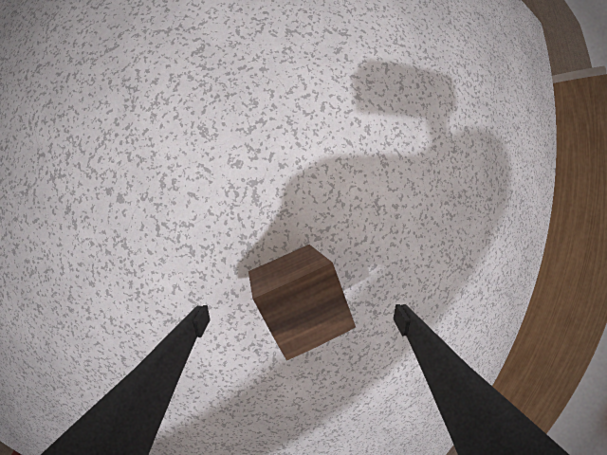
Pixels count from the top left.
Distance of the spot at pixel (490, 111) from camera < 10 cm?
No

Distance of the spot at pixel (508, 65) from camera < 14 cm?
No

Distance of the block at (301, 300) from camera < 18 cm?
Yes

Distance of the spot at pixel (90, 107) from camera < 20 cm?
Yes

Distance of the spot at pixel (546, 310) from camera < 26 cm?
No

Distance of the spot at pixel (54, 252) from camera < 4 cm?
No

